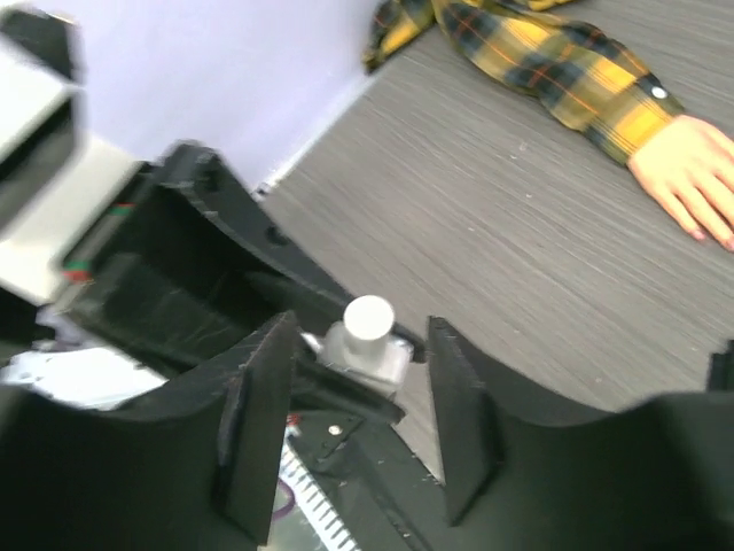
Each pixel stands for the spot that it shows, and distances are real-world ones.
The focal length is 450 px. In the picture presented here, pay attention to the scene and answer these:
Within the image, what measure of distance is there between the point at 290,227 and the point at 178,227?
44.5 cm

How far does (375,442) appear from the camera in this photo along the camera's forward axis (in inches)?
18.20

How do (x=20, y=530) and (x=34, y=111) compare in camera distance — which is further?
(x=34, y=111)

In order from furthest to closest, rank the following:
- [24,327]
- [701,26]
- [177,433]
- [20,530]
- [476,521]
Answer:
[701,26] → [24,327] → [476,521] → [177,433] → [20,530]

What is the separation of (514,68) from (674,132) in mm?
186

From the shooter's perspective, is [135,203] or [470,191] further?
[470,191]

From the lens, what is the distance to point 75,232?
14.5 centimetres

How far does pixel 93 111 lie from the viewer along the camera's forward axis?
19.66 inches

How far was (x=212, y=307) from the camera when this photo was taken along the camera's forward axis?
0.18 meters

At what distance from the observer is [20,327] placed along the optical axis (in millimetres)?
225

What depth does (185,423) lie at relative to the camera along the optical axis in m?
0.06

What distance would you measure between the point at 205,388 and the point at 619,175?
0.51 meters

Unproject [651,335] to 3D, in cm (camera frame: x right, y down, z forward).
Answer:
(26.1, 5.6, 41.0)

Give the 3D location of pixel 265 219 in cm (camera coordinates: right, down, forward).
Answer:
(-4.0, -2.1, 17.4)

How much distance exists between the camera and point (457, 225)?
0.52 m

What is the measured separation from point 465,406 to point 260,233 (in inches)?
4.27

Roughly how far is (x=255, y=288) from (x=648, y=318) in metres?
0.38

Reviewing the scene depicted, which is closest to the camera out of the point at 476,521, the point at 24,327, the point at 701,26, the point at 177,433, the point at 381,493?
the point at 177,433

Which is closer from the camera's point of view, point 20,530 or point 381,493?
point 20,530

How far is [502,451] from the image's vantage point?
0.07 metres

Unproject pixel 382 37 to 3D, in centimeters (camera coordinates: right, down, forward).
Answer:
(2.0, -34.4, 64.7)

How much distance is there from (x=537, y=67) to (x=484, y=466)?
0.53 m

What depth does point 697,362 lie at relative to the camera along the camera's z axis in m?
0.39
